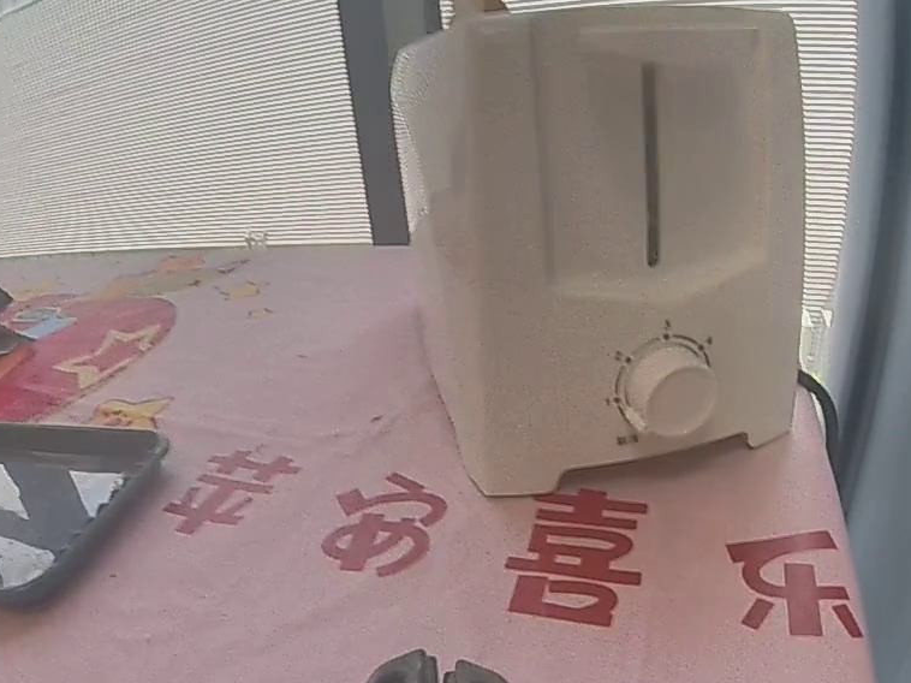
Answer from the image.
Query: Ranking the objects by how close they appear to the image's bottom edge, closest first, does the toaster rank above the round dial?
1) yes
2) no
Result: 2) no
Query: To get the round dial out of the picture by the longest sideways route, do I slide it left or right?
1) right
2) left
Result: 2) left
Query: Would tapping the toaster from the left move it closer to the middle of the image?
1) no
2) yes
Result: 1) no
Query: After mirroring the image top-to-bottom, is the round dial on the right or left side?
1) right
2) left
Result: 1) right
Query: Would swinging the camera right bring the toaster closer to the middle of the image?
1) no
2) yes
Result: 2) yes
